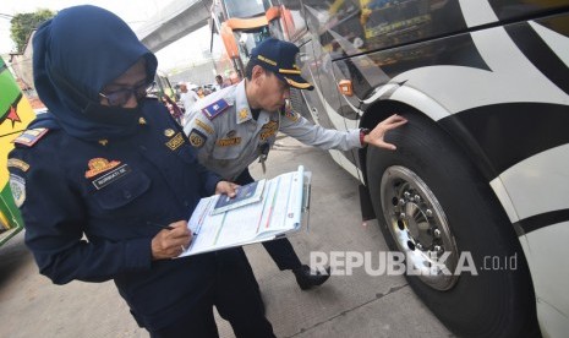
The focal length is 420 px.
Prompt: Is the officer's cap or is the sunglasses the farther one from the camera? Format: JSON
Response: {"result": "officer's cap"}

Prompt: Roughly how long would you say the clipboard is? (in cm) Round it. Format: JSON
Response: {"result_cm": 38}

Prompt: How much is the distance from the clipboard located at <252, 216> to the sunglasses located at <127, 94>? (in cm) Round it. Format: JSON
Response: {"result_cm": 44}

